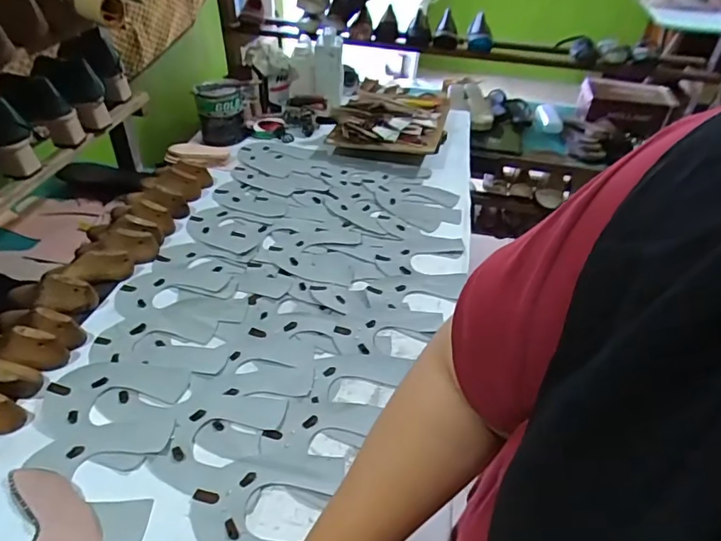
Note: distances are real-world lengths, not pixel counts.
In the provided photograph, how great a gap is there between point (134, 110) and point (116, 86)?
0.221 feet

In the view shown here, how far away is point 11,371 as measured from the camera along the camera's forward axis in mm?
649

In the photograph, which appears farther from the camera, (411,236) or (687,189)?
(411,236)

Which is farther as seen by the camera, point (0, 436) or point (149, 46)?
point (149, 46)

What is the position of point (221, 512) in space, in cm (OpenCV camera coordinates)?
(-15.7, 27.3, 56.7)

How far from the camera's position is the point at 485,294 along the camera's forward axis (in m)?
0.37

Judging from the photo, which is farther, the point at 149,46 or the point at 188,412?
the point at 149,46

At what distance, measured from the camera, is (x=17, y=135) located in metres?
0.88

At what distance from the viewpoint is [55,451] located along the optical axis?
614 millimetres

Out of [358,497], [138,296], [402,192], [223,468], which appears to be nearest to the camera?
[358,497]

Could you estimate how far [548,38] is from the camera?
2099mm

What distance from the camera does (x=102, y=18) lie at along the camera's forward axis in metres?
0.84

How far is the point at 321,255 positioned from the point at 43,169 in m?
0.53

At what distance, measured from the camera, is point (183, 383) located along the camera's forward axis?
0.70 meters

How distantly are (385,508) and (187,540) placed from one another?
0.25 m

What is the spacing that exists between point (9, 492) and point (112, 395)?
0.490 feet

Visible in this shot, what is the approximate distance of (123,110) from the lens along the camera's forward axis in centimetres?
117.1

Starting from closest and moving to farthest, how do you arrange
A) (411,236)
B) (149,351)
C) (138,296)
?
1. (149,351)
2. (138,296)
3. (411,236)

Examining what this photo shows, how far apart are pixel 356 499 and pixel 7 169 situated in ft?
2.87

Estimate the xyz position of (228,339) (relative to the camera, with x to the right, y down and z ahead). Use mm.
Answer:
(-201, 105, 765)

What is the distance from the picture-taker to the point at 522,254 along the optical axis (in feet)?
1.17

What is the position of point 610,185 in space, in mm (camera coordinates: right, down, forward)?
(152, -51, 304)

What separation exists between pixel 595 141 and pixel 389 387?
1.23 meters
